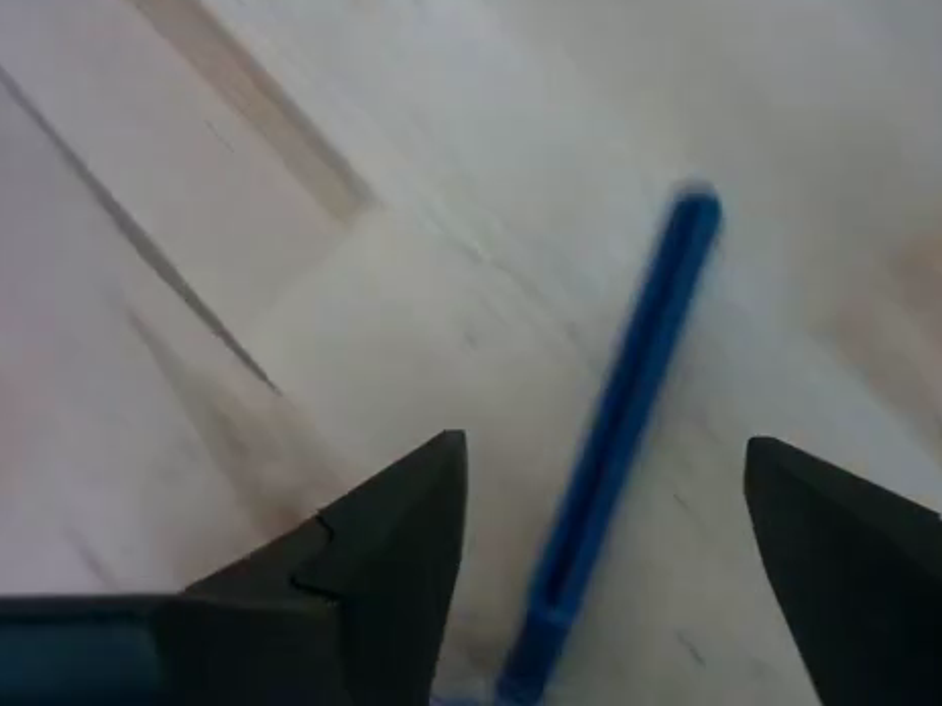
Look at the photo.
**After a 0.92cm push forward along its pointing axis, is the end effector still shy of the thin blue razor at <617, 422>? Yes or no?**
Yes.

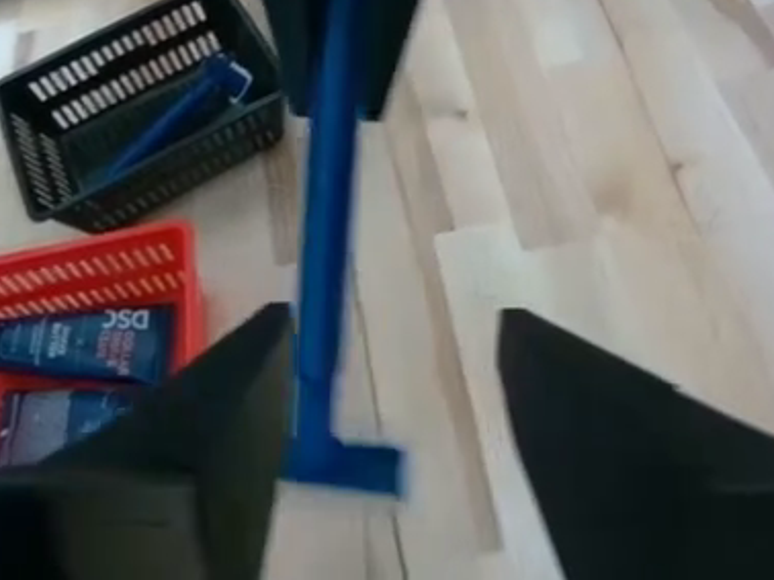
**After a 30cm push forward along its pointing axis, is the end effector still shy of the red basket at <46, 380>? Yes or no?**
No.

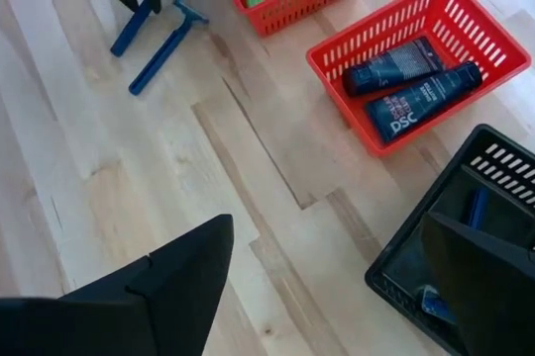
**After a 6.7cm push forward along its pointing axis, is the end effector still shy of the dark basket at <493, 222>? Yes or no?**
Yes.

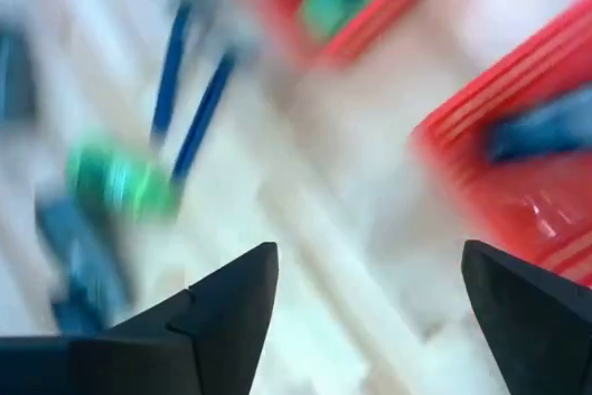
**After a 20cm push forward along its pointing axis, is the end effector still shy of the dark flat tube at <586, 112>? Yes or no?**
No.

